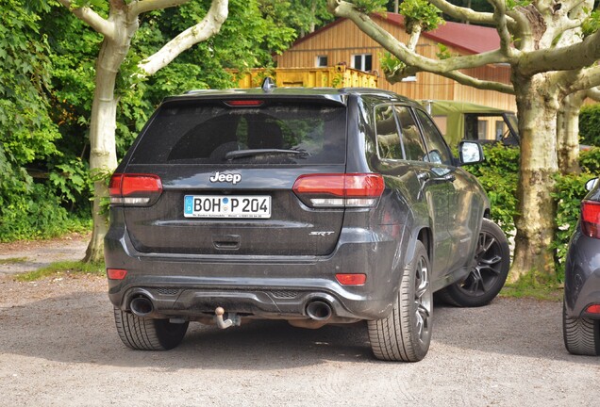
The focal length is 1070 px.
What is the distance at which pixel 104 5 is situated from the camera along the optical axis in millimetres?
10773

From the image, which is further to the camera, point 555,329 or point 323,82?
point 323,82

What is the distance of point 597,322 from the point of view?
24.1 ft

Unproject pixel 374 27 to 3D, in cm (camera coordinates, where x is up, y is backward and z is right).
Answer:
(198, -1199, 83)

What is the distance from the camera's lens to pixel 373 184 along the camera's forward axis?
6.43m

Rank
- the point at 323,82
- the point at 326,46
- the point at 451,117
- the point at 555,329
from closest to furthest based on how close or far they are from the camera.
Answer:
the point at 555,329, the point at 323,82, the point at 451,117, the point at 326,46

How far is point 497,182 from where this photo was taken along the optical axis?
11.4 m

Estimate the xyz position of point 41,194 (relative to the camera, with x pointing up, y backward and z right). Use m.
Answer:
(0.15, -17.92, -4.35)

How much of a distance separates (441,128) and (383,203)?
30.4 metres

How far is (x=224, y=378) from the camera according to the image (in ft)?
21.5

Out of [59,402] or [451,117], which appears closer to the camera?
[59,402]

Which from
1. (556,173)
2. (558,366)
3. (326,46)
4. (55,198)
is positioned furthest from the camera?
(326,46)

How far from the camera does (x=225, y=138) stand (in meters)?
6.80

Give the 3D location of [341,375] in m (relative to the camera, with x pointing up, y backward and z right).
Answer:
(-1.07, -6.64, 0.26)

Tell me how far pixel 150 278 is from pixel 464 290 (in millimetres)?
3900

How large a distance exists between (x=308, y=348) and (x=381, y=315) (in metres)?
1.20

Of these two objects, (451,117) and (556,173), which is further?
(451,117)

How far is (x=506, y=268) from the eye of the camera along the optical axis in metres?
9.84

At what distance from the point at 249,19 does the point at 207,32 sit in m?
6.81

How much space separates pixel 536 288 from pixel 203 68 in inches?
443

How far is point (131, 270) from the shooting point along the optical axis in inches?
265

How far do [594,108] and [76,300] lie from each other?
1178 inches

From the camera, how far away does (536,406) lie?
230 inches
